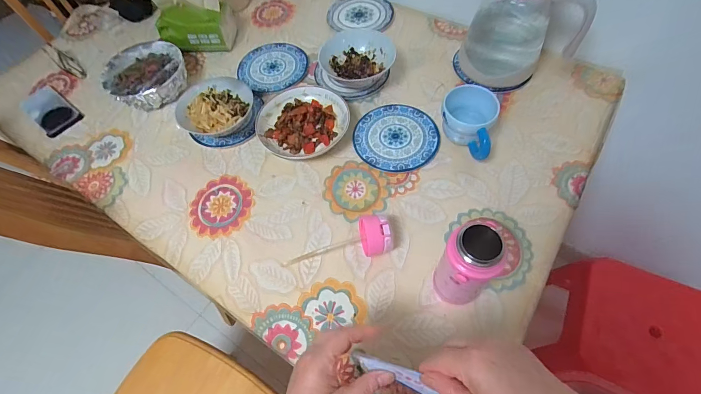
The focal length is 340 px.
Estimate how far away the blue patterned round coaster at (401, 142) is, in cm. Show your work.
Edges: (352, 138), (440, 138)
Physical size ≈ 17.3 cm
Apparent size = 440 - 352 = 88 px
Depth = focal length × physical size / apparent size = 340 × 17.3 / 88 = 66.8 cm
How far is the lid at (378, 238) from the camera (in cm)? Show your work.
Edges: (375, 215), (375, 256)
Physical size ≈ 6.6 cm
Apparent size = 256 - 215 = 41 px
Depth = focal length × physical size / apparent size = 340 × 6.6 / 41 = 54.7 cm
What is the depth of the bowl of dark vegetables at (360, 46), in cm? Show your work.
Edges: (318, 59), (395, 59)
Physical size ≈ 16.8 cm
Apparent size = 395 - 318 = 77 px
Depth = focal length × physical size / apparent size = 340 × 16.8 / 77 = 74.2 cm
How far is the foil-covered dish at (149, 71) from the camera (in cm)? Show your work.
Edges: (100, 77), (187, 77)
Physical size ≈ 19.6 cm
Apparent size = 187 - 100 = 87 px
Depth = focal length × physical size / apparent size = 340 × 19.6 / 87 = 76.6 cm
